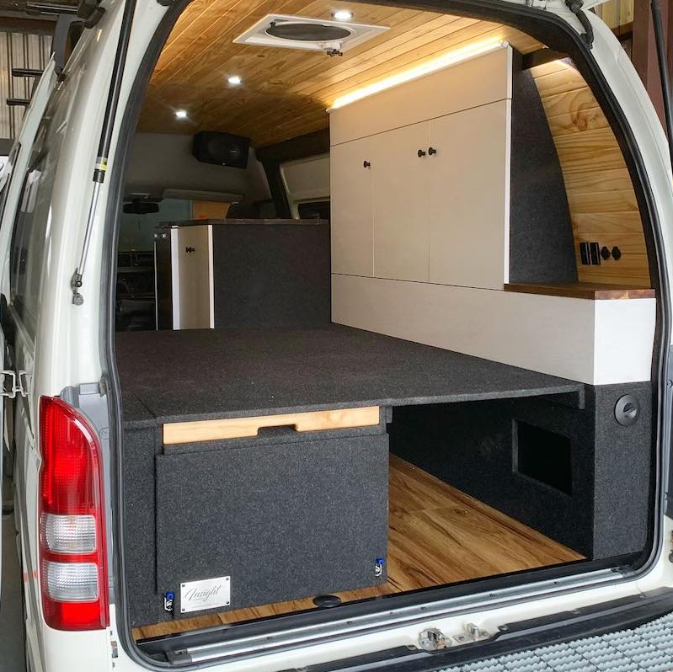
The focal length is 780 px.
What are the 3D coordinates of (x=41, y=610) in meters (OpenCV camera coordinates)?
(-0.52, 0.49, 1.41)

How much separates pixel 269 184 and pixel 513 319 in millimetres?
3218

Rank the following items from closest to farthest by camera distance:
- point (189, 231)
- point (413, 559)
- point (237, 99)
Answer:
point (413, 559) < point (237, 99) < point (189, 231)

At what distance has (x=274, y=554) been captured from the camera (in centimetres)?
182

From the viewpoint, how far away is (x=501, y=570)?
7.57 ft

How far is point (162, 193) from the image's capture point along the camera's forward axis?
5.49m

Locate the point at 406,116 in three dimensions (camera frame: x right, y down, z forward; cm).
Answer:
(30, -95, 333)

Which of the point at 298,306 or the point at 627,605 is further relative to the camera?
the point at 298,306

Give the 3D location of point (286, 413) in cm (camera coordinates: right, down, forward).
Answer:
(-11, 18, 181)

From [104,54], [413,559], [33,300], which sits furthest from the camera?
[413,559]

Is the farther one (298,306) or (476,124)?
(298,306)

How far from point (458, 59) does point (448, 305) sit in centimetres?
95

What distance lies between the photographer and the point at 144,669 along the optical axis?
1.42 metres

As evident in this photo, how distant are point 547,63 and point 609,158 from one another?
1.32 feet

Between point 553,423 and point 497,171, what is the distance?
3.06ft

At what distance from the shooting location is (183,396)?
2047mm

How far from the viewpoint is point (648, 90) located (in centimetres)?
479

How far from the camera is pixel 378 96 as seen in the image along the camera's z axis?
360cm

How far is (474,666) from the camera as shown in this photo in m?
1.53

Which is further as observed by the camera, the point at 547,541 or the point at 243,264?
the point at 243,264

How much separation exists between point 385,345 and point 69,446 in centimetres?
196

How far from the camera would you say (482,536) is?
256 centimetres

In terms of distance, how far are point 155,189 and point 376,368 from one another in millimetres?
3423
